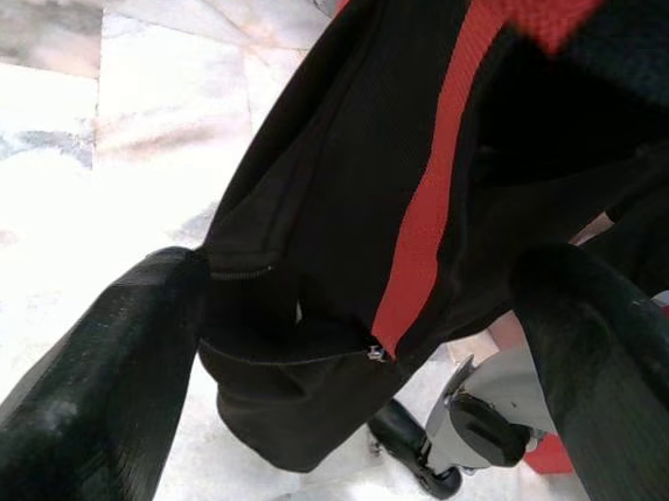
From the viewpoint of this photo, the spot at (x=178, y=473) is 0.683 m away.
The Euclidean distance from the spot at (x=511, y=500) to the spot at (x=178, y=473) measures 0.543 m.
Relative to the camera, the spot at (x=9, y=165) sits at a depth of 0.853 m.
Looking through the camera, the spot at (x=600, y=409) is about 0.069 m away.
The depth at the spot at (x=511, y=500) is 0.794 m.
The distance from the camera to the spot at (x=42, y=124) is 0.905 m.
The spot at (x=157, y=183) lies at a distance from the spot at (x=600, y=409) of about 0.931 m.
